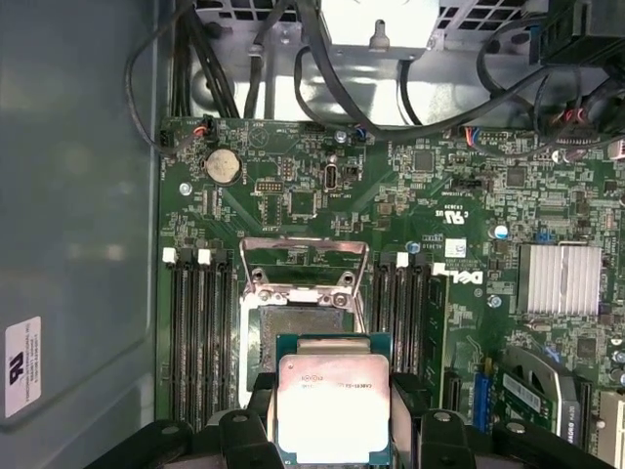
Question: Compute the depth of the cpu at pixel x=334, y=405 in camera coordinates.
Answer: Around 14.9 centimeters.

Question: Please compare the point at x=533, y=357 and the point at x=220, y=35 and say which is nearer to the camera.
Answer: The point at x=533, y=357.

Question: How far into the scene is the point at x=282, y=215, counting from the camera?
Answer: Around 24.2 centimeters.

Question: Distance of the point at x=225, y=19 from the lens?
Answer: Around 24.2 centimeters.

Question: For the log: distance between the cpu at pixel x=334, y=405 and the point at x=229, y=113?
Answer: Around 18.8 centimeters.

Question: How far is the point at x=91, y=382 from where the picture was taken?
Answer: Around 17.6 centimeters.

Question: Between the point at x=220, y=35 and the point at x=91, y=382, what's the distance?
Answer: Around 21.9 centimeters.

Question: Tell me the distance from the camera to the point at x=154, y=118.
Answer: Around 23.3 centimeters.

